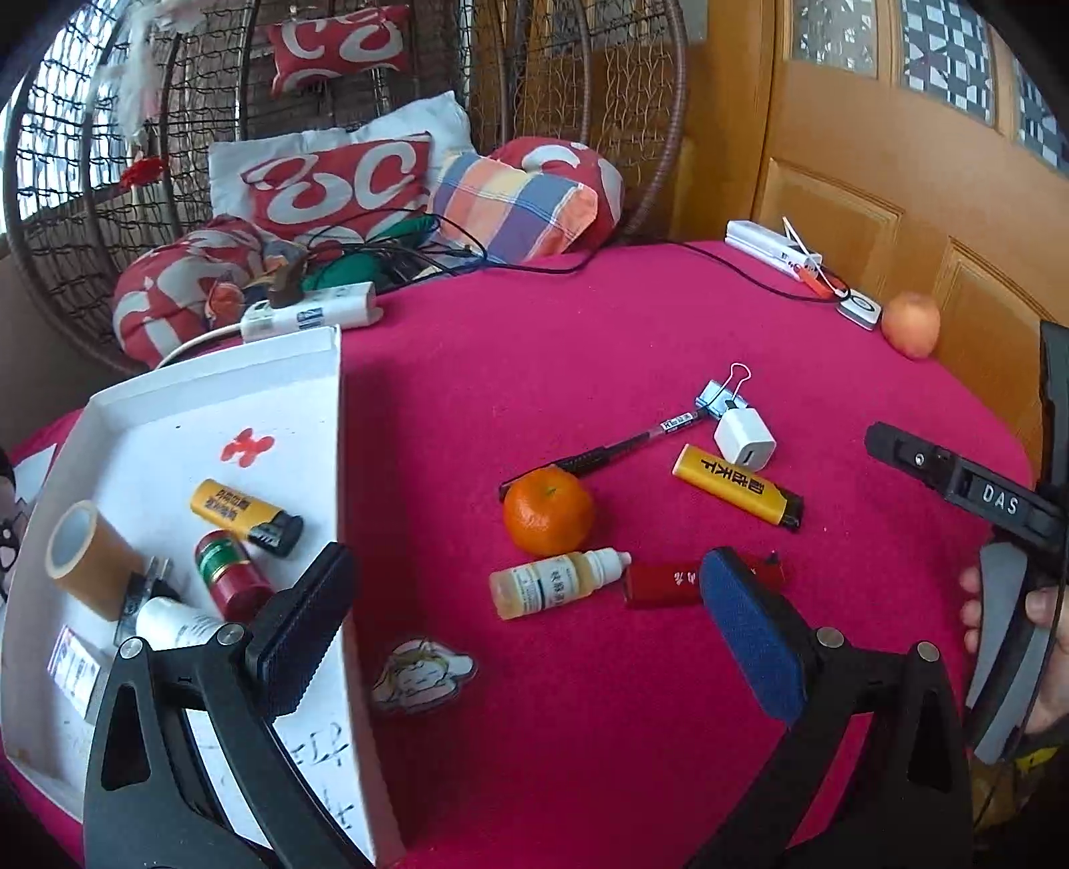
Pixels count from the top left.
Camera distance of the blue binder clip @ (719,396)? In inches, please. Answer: 9.9 in.
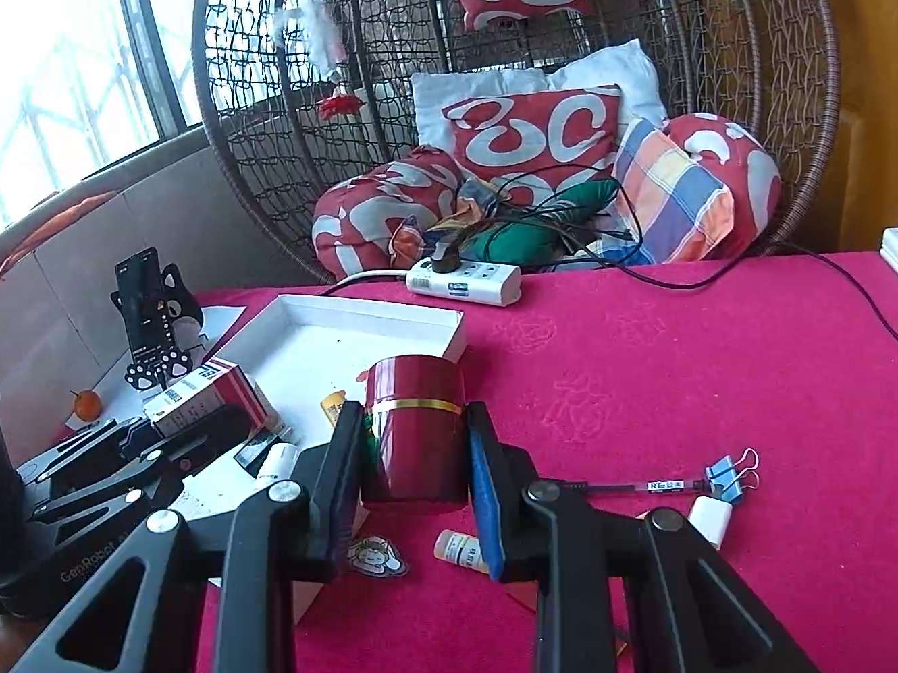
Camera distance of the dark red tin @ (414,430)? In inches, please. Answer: 4.0 in.
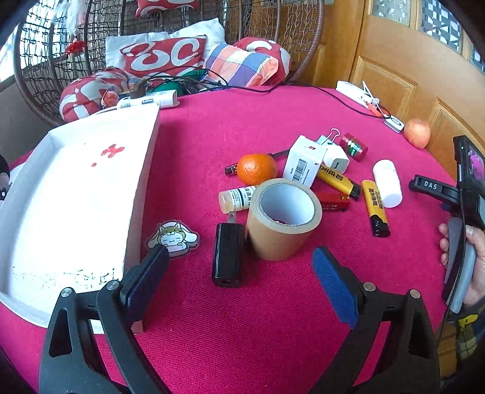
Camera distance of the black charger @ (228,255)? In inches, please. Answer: 4.8 in.
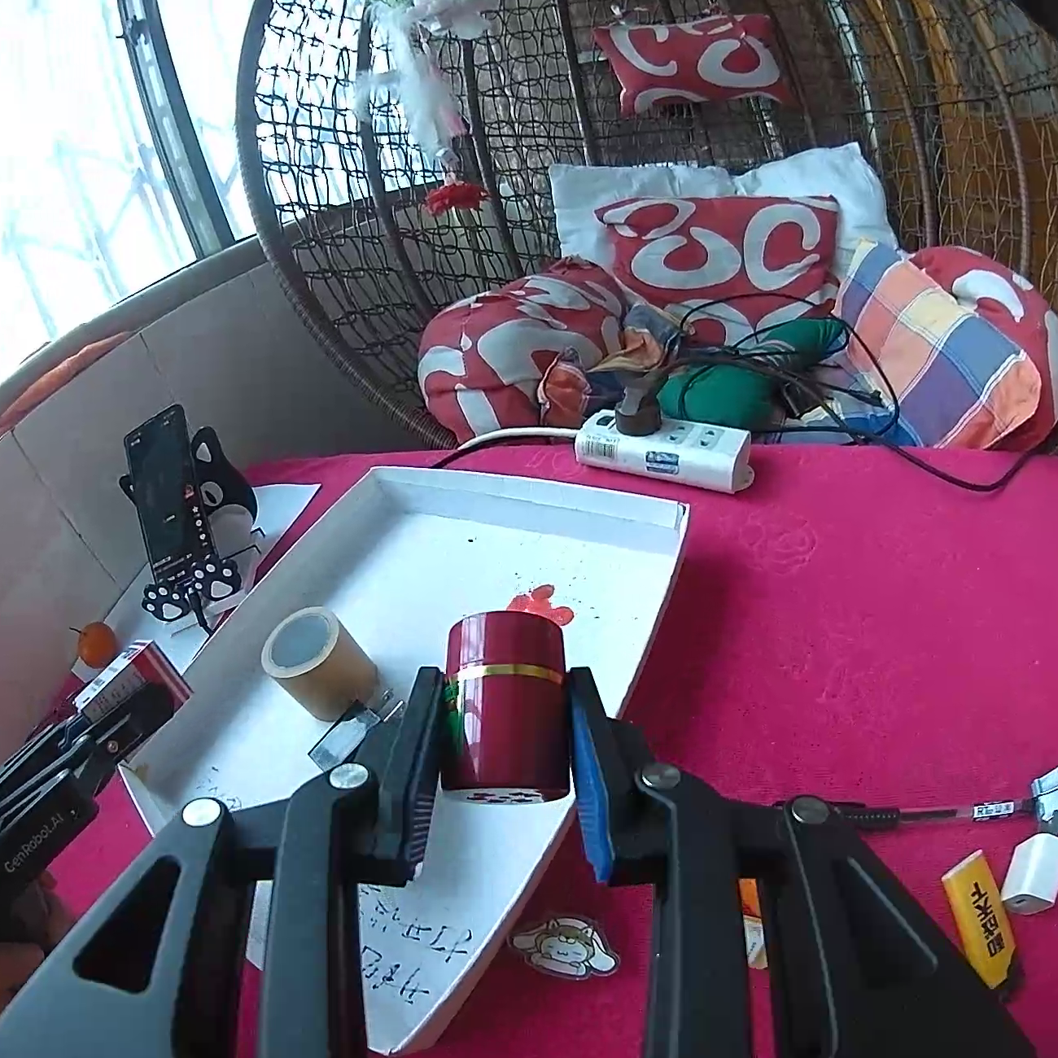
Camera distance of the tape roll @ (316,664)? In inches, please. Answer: 9.5 in.
